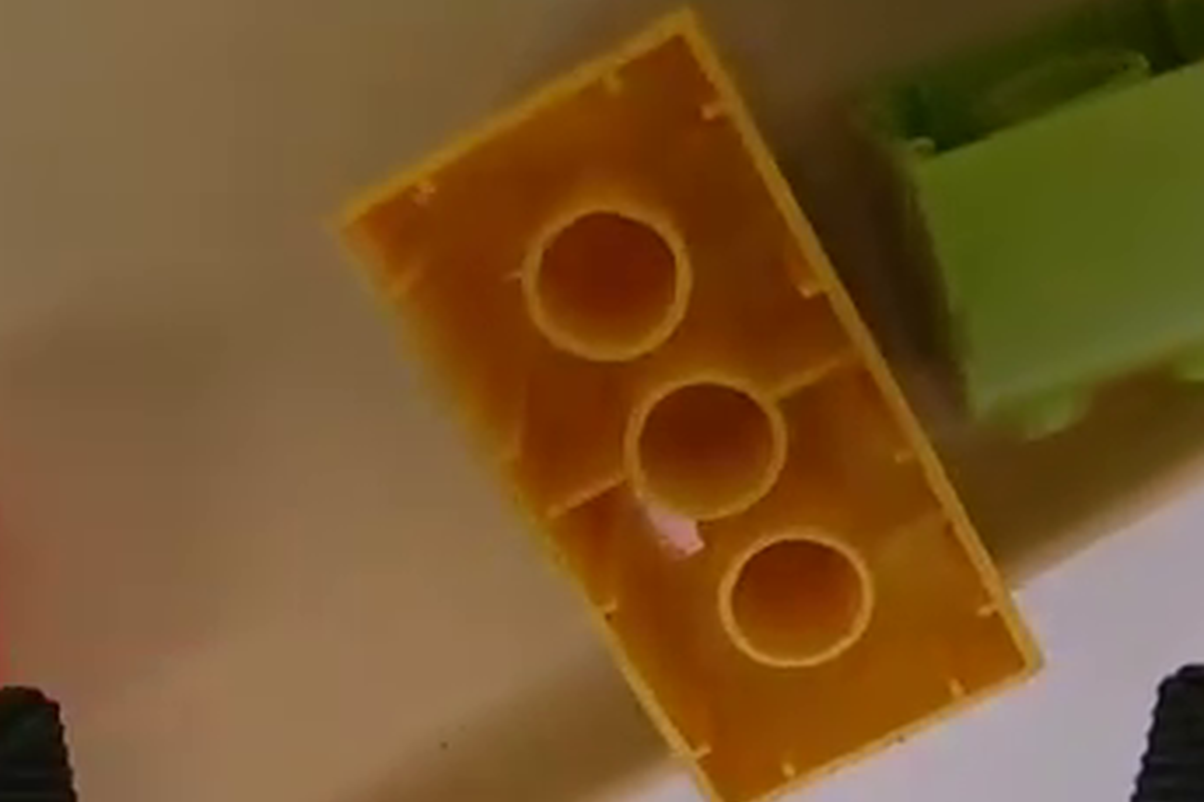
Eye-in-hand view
| the upside-down orange-yellow brick located at (x=694, y=425) width estimate | 32mm |
| range to the green brick located at (x=1142, y=197) | 100mm |
